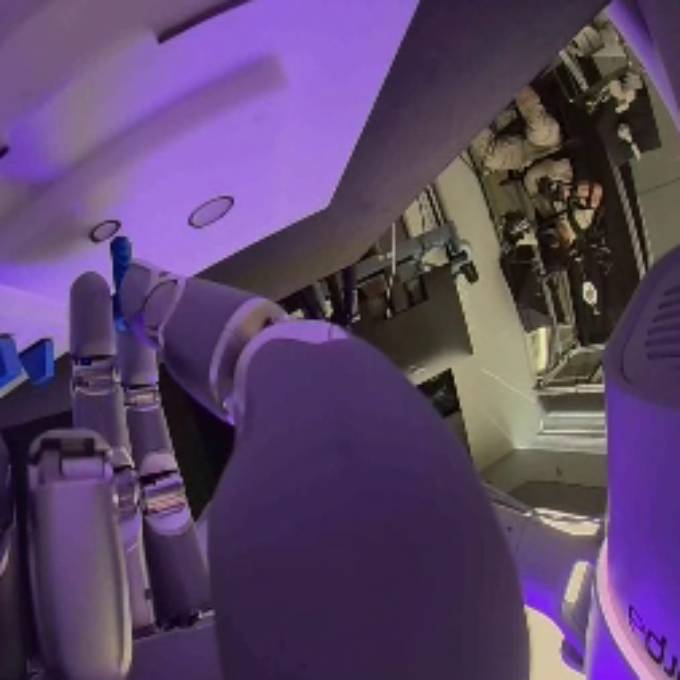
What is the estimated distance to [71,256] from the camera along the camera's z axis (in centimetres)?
10.9

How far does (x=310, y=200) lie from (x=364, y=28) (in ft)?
0.445

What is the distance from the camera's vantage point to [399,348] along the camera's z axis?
5.179ft

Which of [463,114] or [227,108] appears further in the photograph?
[463,114]

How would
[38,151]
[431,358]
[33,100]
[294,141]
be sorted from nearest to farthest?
[33,100], [38,151], [294,141], [431,358]

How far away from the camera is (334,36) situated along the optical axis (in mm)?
105

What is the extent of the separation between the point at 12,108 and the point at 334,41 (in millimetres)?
97

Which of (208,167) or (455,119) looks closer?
(208,167)

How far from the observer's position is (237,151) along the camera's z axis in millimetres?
124

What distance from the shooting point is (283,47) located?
9.7 cm

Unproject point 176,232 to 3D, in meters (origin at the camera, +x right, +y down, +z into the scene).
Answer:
(-0.072, -0.042, 0.152)

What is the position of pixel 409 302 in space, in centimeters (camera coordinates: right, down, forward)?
(30.5, -13.3, 160.3)

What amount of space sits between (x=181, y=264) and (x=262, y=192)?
6.3 cm

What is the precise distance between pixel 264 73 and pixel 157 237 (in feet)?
0.259

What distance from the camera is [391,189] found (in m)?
0.350

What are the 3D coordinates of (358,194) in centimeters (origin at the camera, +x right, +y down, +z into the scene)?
(2.0, -10.1, 31.7)

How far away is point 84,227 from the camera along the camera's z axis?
3.96 inches

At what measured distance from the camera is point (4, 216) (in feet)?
0.243

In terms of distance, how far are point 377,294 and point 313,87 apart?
4.872ft

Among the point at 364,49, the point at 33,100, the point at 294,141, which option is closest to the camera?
the point at 33,100

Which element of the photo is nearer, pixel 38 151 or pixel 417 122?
pixel 38 151

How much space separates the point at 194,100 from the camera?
93mm
